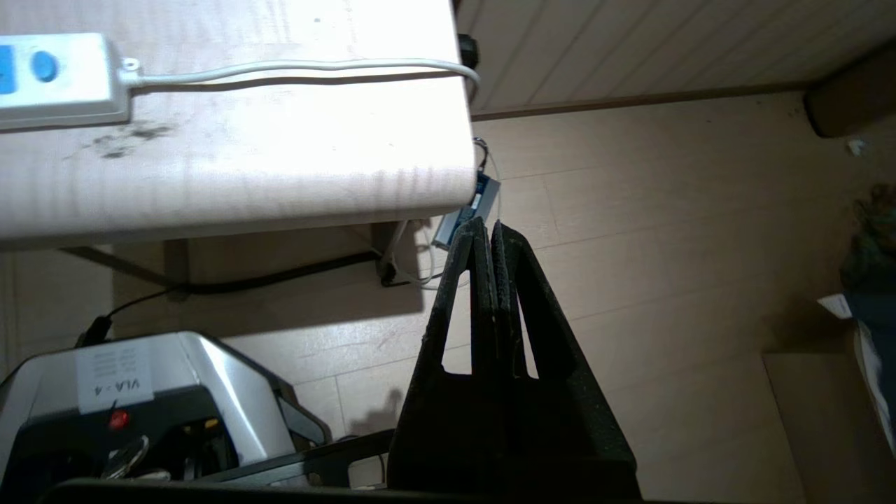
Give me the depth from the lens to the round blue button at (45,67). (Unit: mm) Around 298 mm.
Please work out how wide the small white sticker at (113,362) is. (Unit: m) 0.108 m or so.
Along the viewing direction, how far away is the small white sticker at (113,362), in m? That's 0.698 m.
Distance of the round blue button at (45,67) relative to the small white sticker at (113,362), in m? Around 0.555 m.
